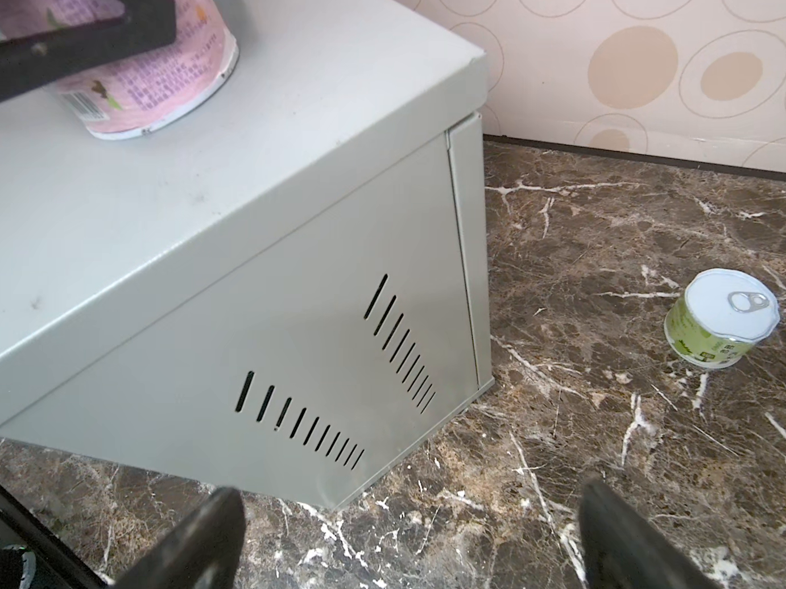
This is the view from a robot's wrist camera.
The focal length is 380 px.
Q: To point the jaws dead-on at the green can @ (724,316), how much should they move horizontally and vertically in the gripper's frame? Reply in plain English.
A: Shift 29.9 centimetres to the right and 9.9 centimetres down.
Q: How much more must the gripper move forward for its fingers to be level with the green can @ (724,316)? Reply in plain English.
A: 24.5 centimetres.
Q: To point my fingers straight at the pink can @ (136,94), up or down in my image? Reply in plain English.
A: It's up.
